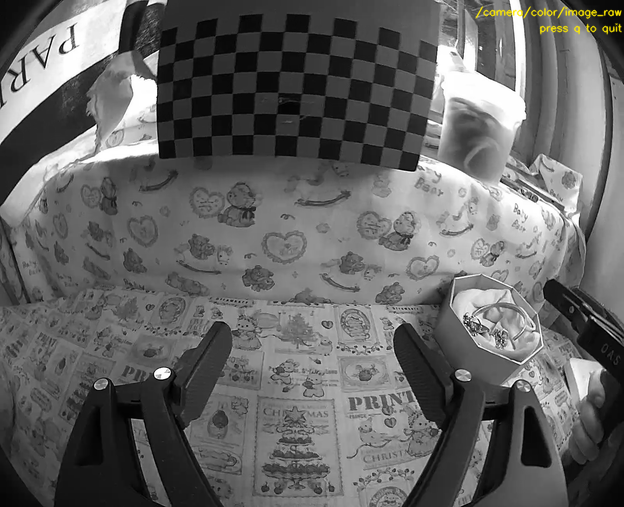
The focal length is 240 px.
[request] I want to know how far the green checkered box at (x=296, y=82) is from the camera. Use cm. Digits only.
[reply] 10
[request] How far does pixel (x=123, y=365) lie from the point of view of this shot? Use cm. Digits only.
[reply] 13
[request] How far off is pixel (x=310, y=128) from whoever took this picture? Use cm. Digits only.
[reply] 12
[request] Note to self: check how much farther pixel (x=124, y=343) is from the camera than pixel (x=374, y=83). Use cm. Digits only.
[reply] 5
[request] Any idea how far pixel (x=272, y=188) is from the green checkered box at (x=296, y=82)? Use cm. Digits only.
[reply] 8
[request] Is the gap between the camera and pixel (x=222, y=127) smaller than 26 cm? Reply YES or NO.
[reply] YES.
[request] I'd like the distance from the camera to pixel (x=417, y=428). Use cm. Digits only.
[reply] 13
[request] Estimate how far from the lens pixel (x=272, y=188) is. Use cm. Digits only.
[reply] 16
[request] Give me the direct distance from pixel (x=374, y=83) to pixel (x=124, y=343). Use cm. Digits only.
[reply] 27
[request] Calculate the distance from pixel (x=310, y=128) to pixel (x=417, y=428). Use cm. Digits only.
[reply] 21
